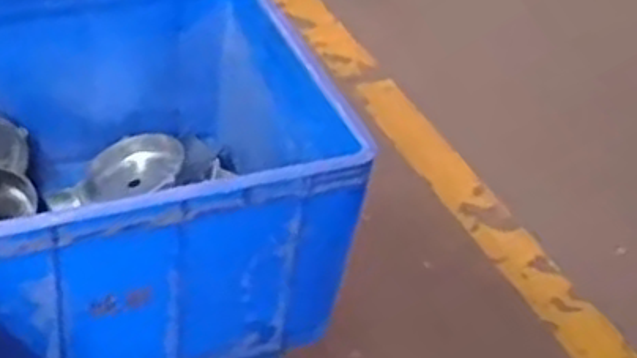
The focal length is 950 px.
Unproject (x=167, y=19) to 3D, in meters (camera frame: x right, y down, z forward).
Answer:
(-0.197, -0.209, 1.227)

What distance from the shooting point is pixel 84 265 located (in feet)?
2.879

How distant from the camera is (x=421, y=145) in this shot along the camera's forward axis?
6.154 feet

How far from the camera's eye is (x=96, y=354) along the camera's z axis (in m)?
0.983

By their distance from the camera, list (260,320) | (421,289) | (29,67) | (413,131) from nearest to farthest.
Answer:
(260,320) < (29,67) < (421,289) < (413,131)

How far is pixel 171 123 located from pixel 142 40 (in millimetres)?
159

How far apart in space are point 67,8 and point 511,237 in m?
0.942

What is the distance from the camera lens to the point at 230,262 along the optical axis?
99.1 centimetres

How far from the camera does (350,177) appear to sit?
0.943m

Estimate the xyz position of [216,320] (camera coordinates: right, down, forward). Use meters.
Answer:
(-0.112, 0.156, 1.035)

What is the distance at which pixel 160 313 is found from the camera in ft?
3.252

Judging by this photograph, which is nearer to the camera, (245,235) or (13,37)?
(245,235)

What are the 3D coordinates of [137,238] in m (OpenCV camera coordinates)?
(-0.171, 0.057, 0.887)

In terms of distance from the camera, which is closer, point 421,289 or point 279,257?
point 279,257

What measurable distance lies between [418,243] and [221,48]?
0.619m

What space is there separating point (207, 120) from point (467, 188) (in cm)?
64.5

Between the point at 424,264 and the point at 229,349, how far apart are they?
720 mm

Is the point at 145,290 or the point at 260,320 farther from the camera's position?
the point at 260,320

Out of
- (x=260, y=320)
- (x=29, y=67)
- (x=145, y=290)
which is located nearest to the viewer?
(x=145, y=290)

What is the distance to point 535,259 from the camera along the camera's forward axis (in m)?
1.697

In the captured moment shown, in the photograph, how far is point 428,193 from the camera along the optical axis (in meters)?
1.750

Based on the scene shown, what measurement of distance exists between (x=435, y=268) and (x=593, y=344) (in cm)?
28.8

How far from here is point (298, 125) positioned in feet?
3.534
